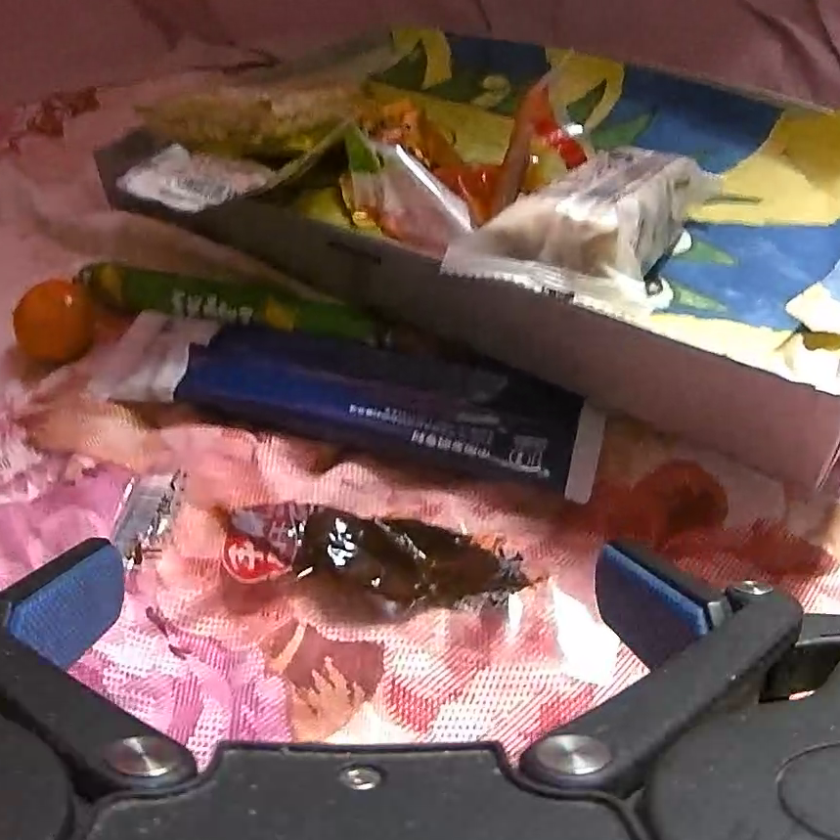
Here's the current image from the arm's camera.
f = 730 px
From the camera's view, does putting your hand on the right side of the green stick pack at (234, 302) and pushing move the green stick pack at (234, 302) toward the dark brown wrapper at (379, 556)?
No.
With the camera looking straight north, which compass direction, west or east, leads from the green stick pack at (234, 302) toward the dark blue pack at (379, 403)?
East.
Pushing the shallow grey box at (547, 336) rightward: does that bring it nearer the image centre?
No.
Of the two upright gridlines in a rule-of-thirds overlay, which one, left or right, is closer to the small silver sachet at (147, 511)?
Left.
